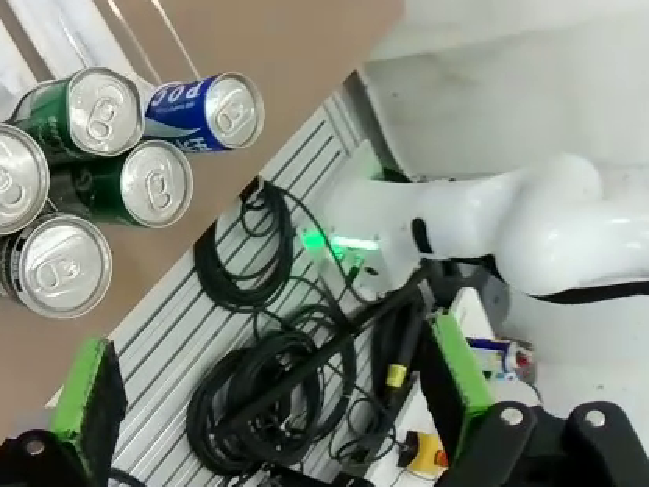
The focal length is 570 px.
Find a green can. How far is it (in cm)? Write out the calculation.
Position in the image: (86, 116)
Endpoints: (69, 78), (85, 158)
Size in the image = √((85 - 69)² + (158 - 78)²) = 82 px
True size ≈ 4.4 cm
Depth = focal length × true size / size in the image = 570 × 4.4 / 82 = 30.6 cm
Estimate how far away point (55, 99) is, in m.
0.290
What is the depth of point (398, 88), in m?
2.093
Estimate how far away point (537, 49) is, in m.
1.666
